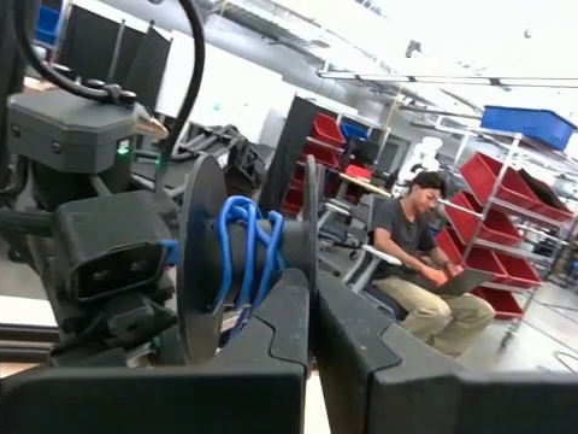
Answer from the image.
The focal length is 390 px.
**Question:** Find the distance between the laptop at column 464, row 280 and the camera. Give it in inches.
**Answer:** It's about 90.1 in away.

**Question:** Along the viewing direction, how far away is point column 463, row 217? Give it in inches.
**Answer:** The camera is 122.2 in from point column 463, row 217.

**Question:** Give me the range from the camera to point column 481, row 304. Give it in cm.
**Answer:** It's about 222.8 cm away.

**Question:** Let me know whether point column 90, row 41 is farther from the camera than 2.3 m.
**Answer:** yes

